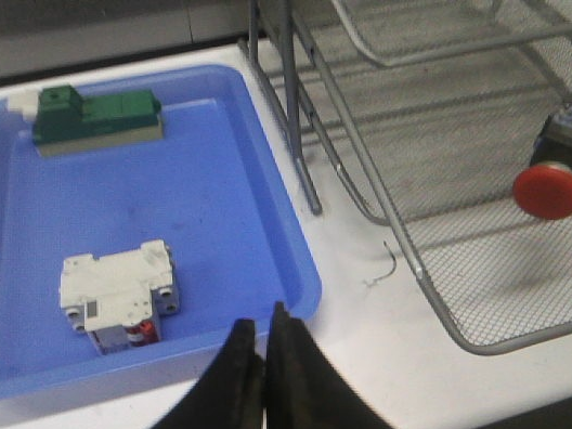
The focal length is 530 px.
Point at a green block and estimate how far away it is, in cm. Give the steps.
Pixel: (73, 124)
Edges: (34, 124), (160, 105)
Span in the image = sqrt((160 - 34)^2 + (124 - 105)^2) = 127 px
Real span: about 11.7 cm
Distance = focal length * real span / span in the image = 530 * 11.7 / 127 = 48.8 cm
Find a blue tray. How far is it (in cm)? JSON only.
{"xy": [200, 189], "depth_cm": 48.1}
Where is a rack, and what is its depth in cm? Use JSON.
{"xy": [444, 89], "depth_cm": 54.6}
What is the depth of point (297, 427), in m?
0.077
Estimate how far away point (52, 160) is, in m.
0.512
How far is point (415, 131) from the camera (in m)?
0.512
